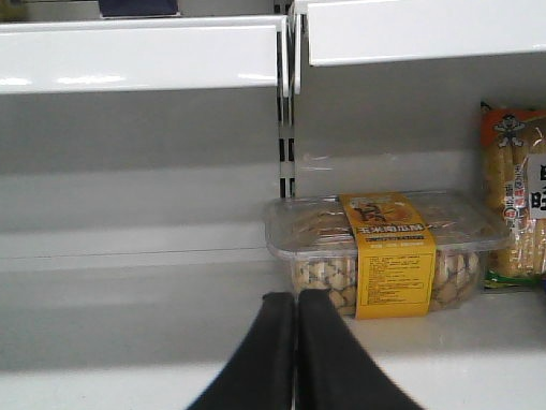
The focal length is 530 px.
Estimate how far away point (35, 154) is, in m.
0.62
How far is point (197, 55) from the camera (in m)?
0.24
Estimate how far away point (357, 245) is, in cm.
49.0
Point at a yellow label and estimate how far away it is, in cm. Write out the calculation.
Location: (395, 242)
Endpoints: (359, 258), (434, 247)
Apparent span = √((434 - 359)² + (258 - 247)²) = 76 px
True span ≈ 7.0 cm
Depth = focal length × true span / apparent span = 530 × 7.0 / 76 = 48.8 cm
